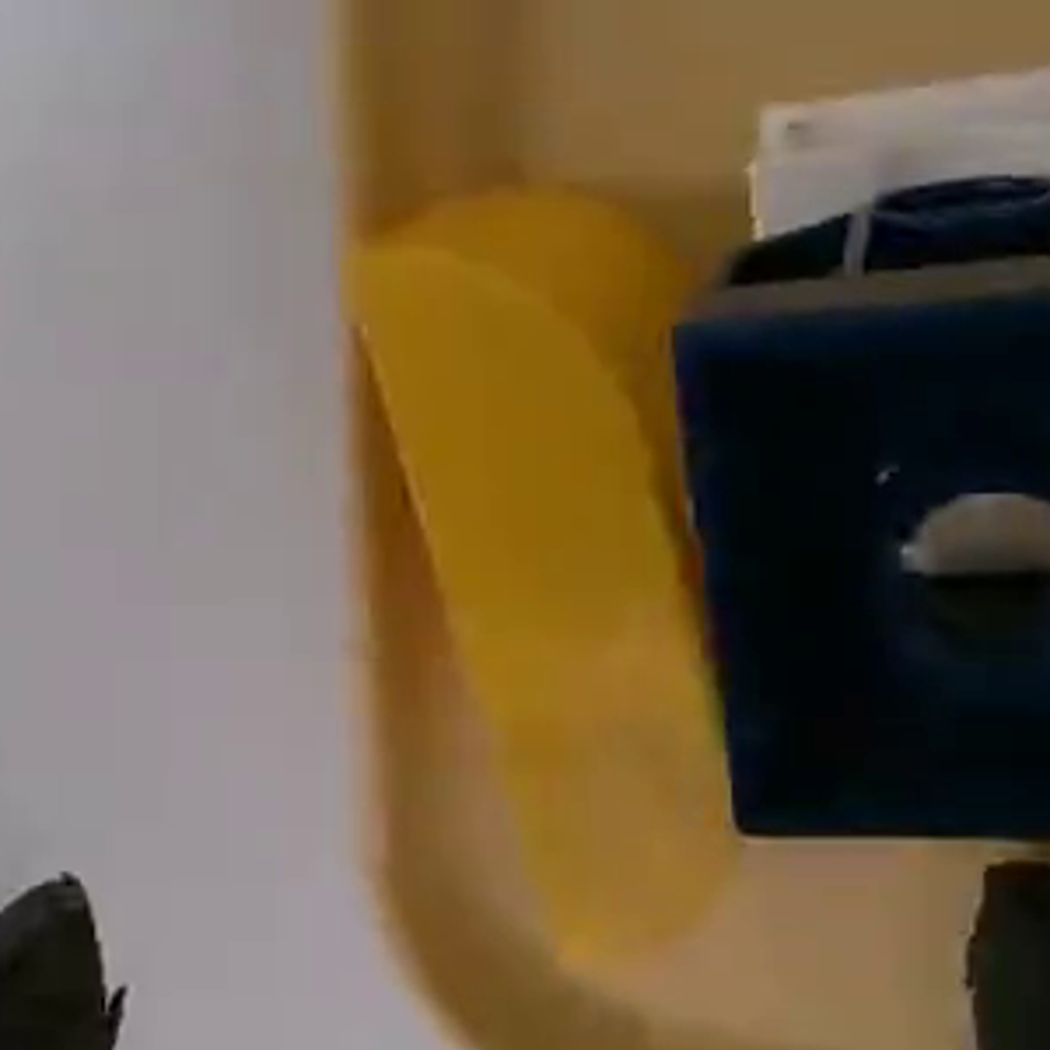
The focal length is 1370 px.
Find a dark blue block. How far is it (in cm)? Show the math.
Pixel: (1016, 561)
Opposite edges: (1001, 190), (1001, 834)
Span in pixels = 834 - 190 = 644 px
Real span ≈ 4.9 cm
Distance = focal length · real span / span in pixels = 1370 · 4.9 / 644 = 10.4 cm
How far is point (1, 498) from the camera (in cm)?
16.0
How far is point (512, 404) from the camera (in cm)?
11.8
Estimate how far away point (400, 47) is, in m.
0.124
